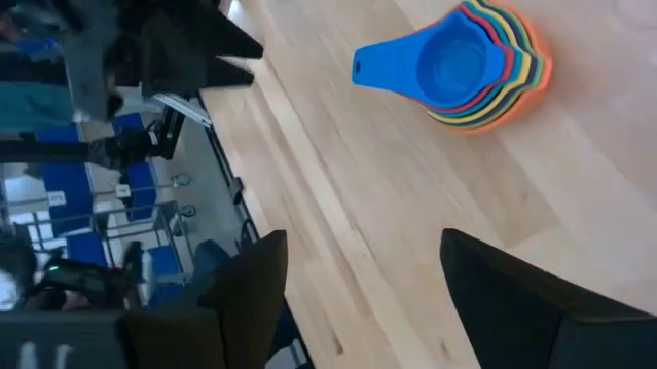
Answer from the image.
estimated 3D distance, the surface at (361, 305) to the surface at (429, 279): 12 cm
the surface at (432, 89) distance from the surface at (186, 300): 21 cm
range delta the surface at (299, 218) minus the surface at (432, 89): 26 cm
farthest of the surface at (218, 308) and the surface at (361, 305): The surface at (361, 305)
